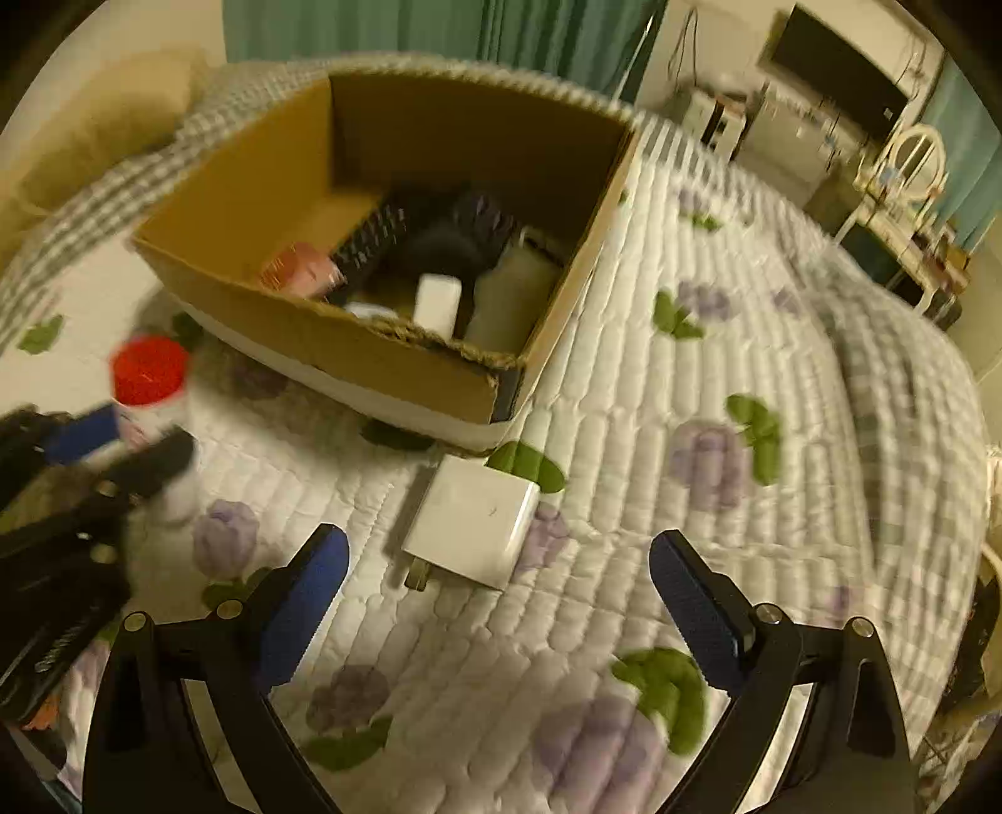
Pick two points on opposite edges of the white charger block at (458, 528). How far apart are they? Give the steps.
Actual size ≈ 5.0 cm
Edge pixels: (415, 511), (520, 553)
Size in pixels = √((520 − 415)² + (553 − 511)²) = 113 px
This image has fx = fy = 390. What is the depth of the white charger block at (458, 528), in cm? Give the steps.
Depth = focal length × actual size / size in pixels = 390 × 5.0 / 113 = 17.3 cm
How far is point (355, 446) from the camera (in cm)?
20.3
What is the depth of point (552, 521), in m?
0.184
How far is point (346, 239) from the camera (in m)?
0.228
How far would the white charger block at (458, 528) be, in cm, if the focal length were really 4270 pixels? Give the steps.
Depth = focal length × actual size / size in pixels = 4270 × 5.0 / 113 = 188.9 cm
